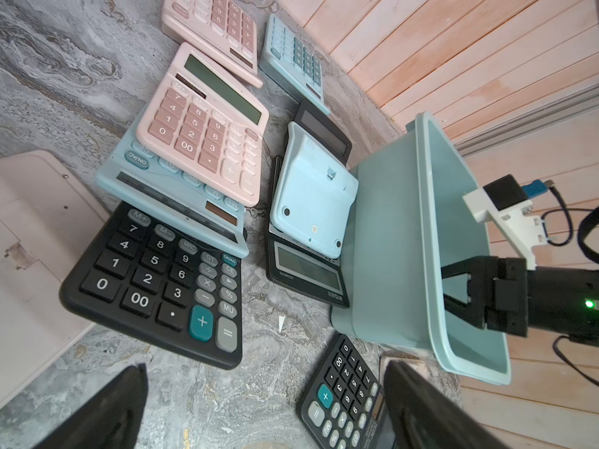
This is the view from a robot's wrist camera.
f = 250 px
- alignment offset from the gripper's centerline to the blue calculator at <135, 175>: 0.095 m to the left; 0.038 m up
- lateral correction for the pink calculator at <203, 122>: 0.058 m to the left
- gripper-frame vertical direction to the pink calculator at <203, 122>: up
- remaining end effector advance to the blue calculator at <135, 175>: 0.120 m
